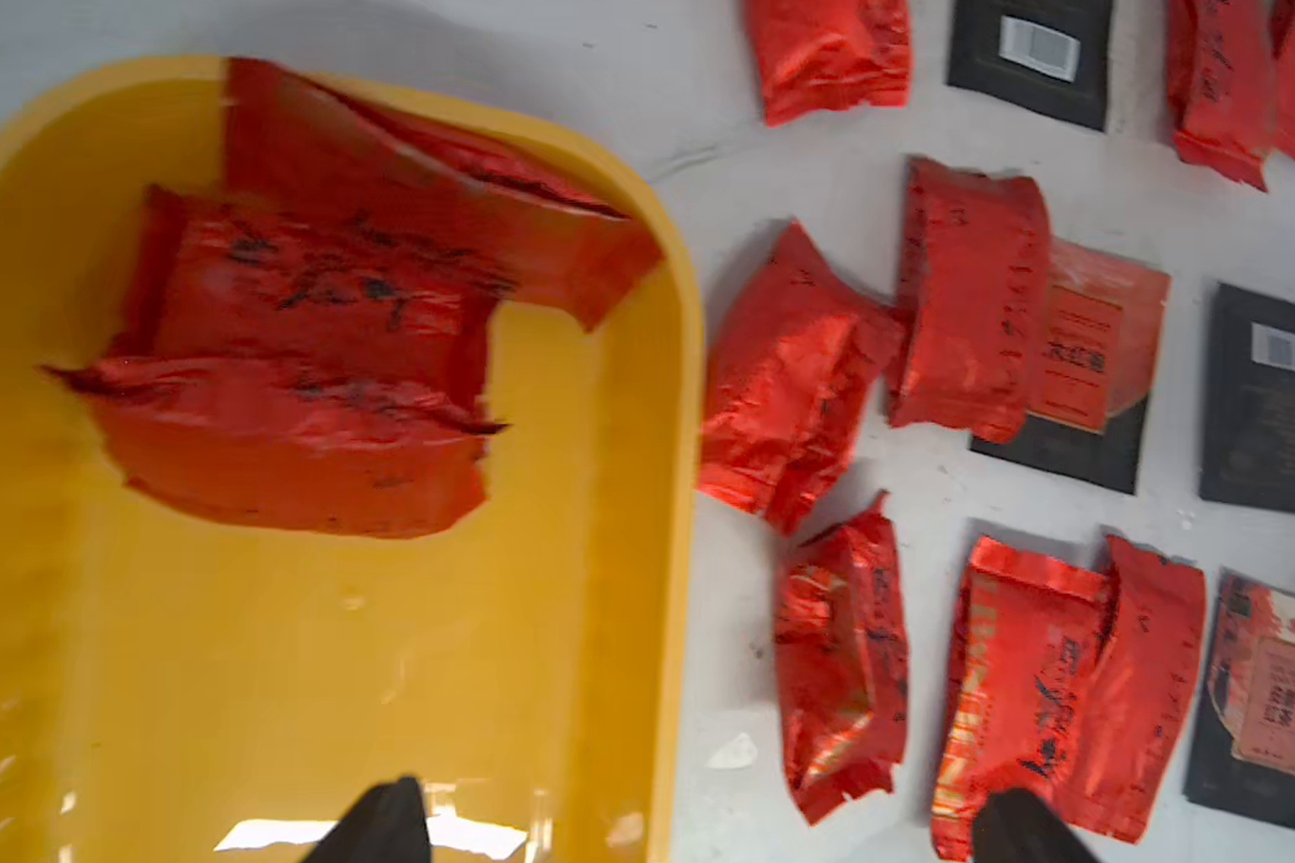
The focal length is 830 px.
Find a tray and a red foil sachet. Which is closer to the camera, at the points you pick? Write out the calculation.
Tray: at (144, 690), depth ≈ 22.7 cm
Red foil sachet: at (841, 643), depth ≈ 26.5 cm
Comparison: 22.7 < 26.5
Closer: tray
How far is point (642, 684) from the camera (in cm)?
21.8
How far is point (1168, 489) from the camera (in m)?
0.352
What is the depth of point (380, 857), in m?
0.080
